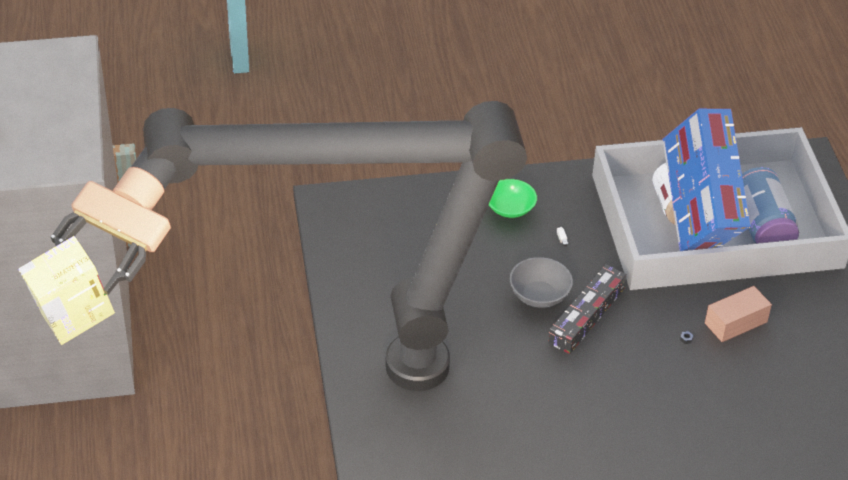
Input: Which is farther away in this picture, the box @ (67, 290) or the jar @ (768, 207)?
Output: The jar
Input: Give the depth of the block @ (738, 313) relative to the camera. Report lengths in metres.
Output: 3.05 m
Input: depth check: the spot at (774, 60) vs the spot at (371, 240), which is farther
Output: The spot at (774, 60)
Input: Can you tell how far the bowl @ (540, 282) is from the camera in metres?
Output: 3.15 m
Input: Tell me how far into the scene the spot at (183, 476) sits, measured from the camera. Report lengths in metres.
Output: 3.97 m
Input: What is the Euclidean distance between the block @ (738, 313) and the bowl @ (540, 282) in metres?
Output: 0.35 m
